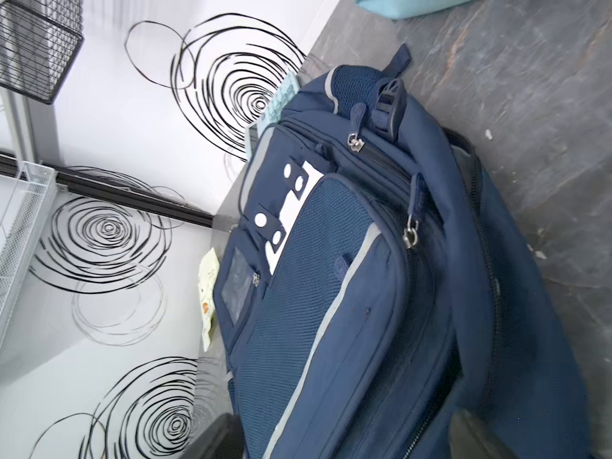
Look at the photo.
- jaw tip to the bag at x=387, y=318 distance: 6 cm.
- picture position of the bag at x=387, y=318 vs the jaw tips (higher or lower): Higher.
